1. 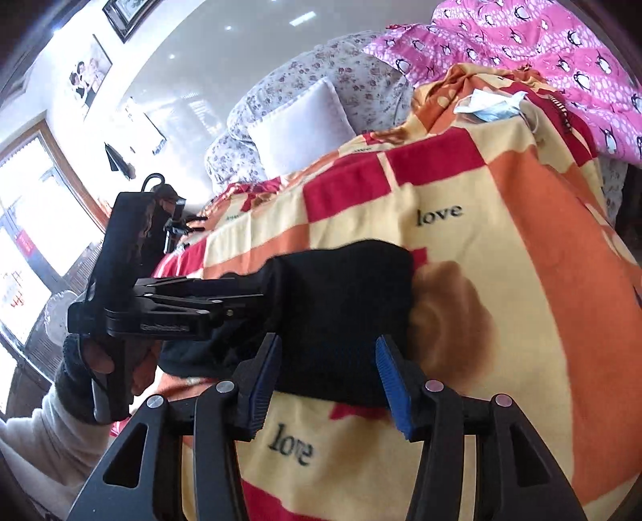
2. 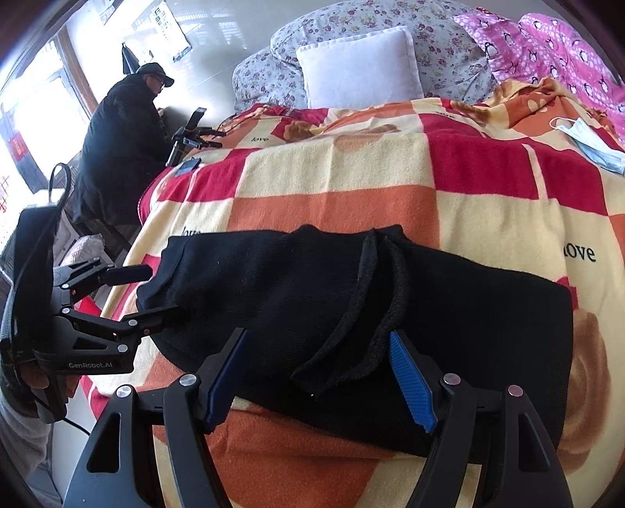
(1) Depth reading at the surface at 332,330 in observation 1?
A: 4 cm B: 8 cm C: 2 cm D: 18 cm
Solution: D
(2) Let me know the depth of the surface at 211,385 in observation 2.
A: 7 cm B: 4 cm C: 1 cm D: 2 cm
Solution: A
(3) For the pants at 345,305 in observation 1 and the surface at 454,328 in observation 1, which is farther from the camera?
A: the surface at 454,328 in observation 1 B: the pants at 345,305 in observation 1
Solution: B
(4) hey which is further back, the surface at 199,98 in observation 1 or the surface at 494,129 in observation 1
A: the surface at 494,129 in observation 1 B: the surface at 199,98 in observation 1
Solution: B
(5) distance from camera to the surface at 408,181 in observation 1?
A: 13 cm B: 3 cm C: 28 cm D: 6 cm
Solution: C
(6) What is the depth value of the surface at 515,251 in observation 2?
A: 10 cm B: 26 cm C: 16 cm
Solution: C
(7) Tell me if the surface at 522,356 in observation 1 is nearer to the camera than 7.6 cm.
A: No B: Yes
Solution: A
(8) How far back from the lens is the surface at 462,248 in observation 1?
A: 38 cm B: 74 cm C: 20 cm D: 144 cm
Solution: C
